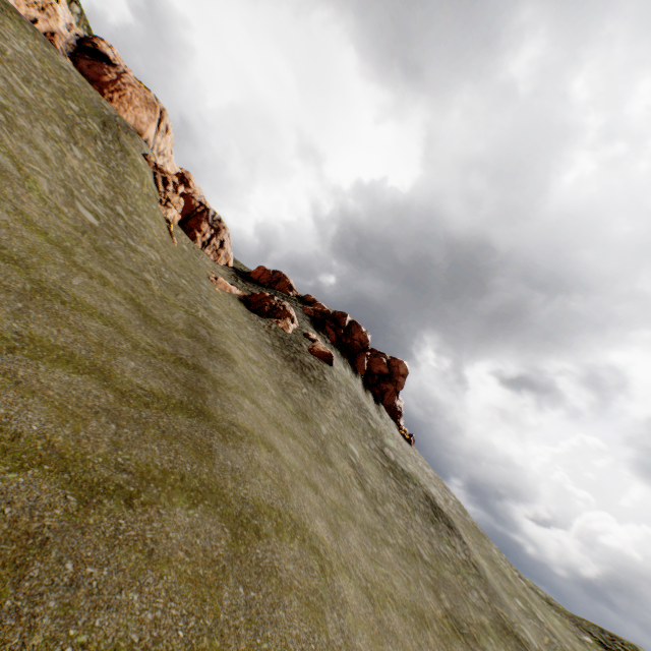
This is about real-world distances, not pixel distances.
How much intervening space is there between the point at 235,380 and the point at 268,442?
147 inches

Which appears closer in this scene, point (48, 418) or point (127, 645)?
point (127, 645)

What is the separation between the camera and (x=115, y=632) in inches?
168

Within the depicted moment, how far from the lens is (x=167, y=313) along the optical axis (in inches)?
609

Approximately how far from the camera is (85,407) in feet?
23.5

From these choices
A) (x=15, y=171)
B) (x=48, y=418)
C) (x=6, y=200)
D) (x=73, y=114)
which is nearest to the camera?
(x=48, y=418)

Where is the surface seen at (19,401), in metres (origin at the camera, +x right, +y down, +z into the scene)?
(-5.76, 1.43, 6.13)

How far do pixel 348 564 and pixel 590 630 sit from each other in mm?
47709

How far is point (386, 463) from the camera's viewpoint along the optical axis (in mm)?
24953

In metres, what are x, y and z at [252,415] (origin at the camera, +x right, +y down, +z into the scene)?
(-2.82, 3.49, 12.60)

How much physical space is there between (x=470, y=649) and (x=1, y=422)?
18.9 meters

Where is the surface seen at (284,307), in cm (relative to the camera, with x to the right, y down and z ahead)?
(-439, -190, 3472)

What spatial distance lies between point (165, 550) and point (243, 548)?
6.16 feet

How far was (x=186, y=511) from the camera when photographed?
6.56m

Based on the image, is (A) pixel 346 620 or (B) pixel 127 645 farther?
(A) pixel 346 620

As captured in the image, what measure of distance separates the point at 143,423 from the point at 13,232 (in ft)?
26.6

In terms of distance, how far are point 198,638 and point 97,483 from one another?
3015 millimetres

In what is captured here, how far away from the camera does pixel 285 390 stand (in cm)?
2083

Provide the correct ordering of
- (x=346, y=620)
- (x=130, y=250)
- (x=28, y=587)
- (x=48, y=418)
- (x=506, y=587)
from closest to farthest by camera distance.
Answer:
1. (x=28, y=587)
2. (x=48, y=418)
3. (x=346, y=620)
4. (x=130, y=250)
5. (x=506, y=587)

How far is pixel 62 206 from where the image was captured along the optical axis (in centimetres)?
1488

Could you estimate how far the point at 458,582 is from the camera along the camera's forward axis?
1844 centimetres

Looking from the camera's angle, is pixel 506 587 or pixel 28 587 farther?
pixel 506 587

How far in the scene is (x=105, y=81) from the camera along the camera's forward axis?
113 ft
